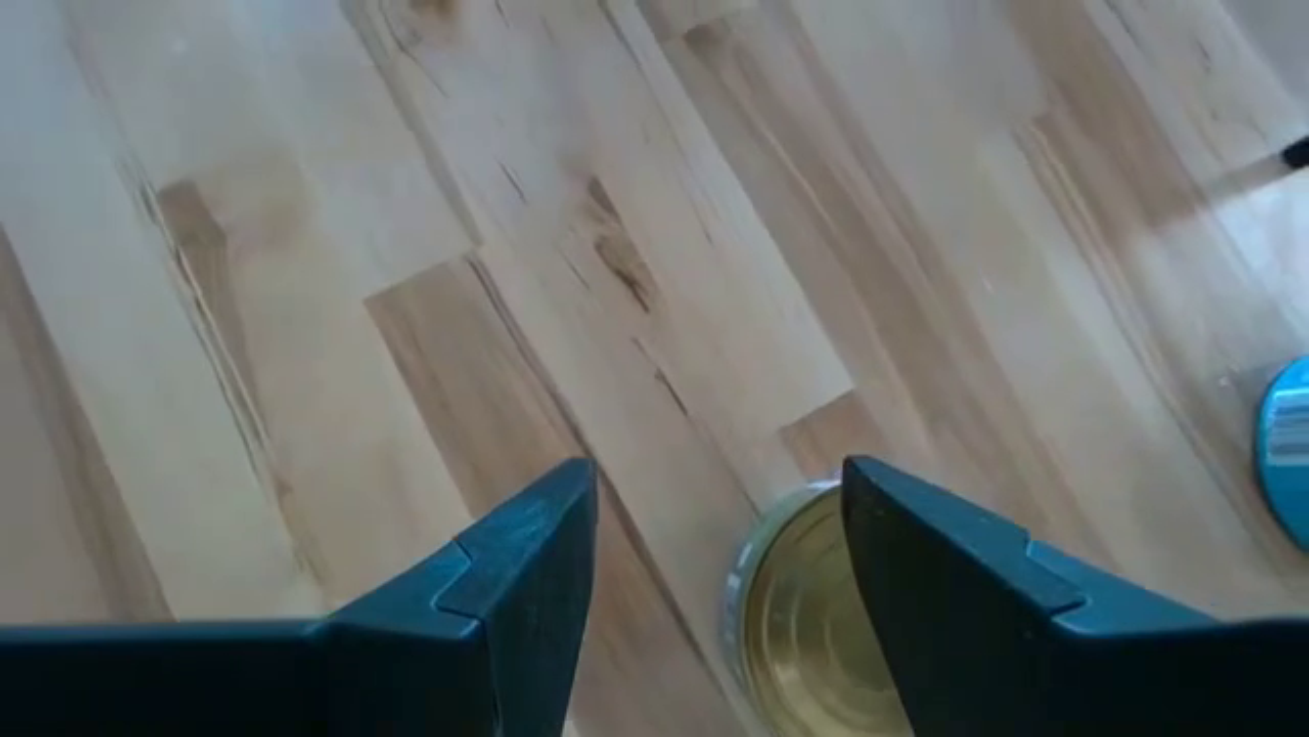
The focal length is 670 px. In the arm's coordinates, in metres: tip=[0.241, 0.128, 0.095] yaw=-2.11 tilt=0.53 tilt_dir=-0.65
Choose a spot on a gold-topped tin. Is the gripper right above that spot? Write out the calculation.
Gold-topped tin: at (806, 658)
Spot straight below the gripper: (679, 484)
Error right in the picture ≈ 0.031 m
Error up in the picture ≈ -0.047 m
Picture right, in the arm's axes = (cos(yaw), sin(yaw)) = (cos(-2.11), sin(-2.11)) = (-0.513, -0.858)
Picture up, in the arm's axes = (-sin(yaw), cos(yaw)) = (0.858, -0.513)
Move = error right · picture right + error up · picture up = 0.031 · (-0.513, -0.858) + (-0.047) · (0.858, -0.513) = (-0.056, -0.002) m
Target = tip + move = (0.241, 0.128) + (-0.056, -0.002) = (0.185, 0.126) m
Distance to move = √((-0.056)² + (-0.002)²) = 0.056 m
Lined up (within 0.02 m)? 0.056 ≥ 0.02, so no
